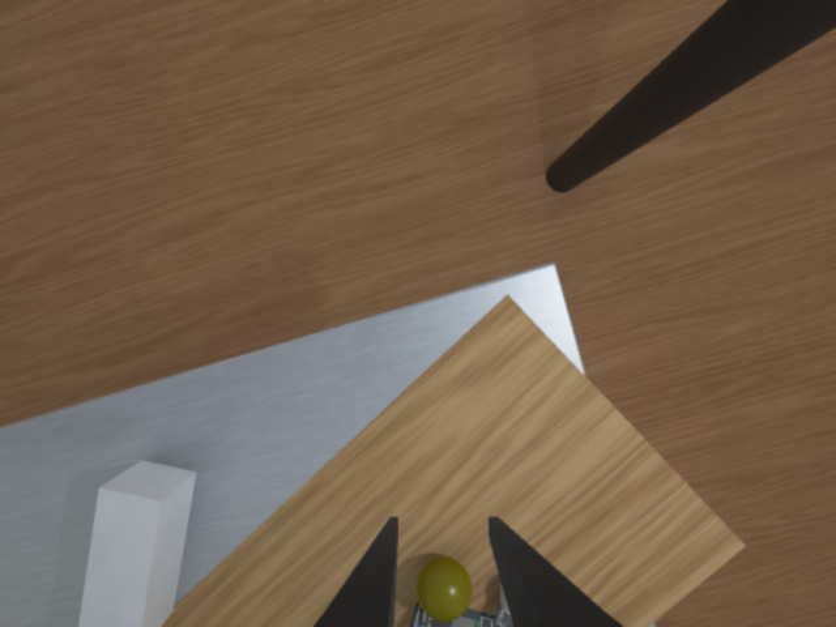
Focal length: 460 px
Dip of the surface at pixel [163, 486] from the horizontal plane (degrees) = 90
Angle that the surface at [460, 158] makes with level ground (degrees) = 0
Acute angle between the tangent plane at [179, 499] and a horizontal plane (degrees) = 90
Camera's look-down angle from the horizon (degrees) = 85
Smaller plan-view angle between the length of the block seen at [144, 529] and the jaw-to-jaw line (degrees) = 79
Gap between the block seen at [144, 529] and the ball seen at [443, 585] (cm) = 19.0
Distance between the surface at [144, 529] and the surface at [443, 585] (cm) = 21.7
